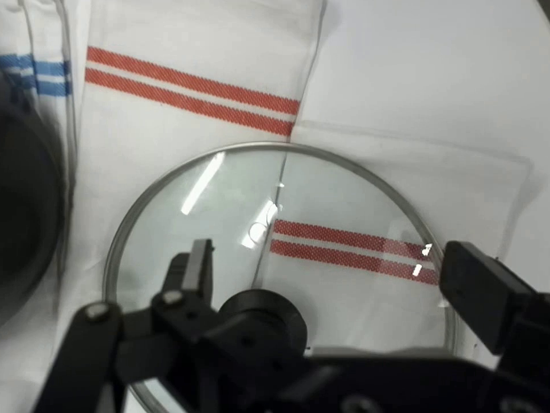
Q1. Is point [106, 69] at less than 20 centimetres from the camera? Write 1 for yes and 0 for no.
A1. 0

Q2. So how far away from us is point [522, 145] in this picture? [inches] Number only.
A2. 10.3

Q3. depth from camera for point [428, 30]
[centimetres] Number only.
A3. 25.8

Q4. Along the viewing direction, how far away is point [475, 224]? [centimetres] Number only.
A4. 27.0

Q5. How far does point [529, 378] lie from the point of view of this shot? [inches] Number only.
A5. 3.3

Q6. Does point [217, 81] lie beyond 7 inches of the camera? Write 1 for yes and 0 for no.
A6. 1

